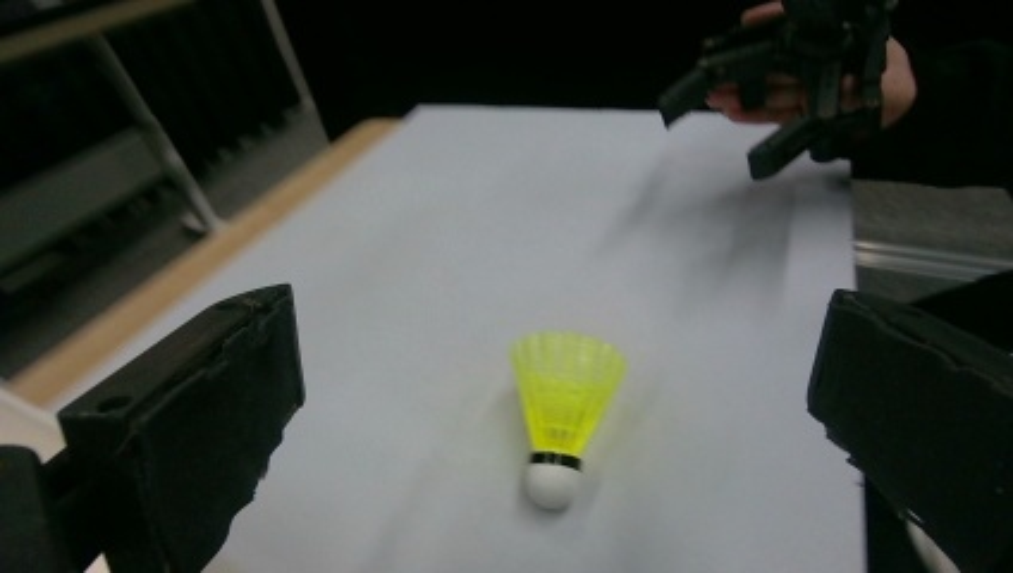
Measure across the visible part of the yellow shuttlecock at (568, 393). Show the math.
Real size ≈ 8.3 cm
Edges: (568, 333), (568, 502)
Size in the image = 502 - 333 = 169 px
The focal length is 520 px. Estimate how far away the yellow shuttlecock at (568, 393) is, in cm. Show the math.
Depth = focal length · real size / size in the image = 520 · 8.3 / 169 = 25.5 cm
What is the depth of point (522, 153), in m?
0.557
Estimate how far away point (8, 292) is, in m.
1.818
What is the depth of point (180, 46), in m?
2.221
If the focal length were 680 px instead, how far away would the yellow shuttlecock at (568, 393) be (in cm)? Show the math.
Depth = focal length · real size / size in the image = 680 · 8.3 / 169 = 33.4 cm
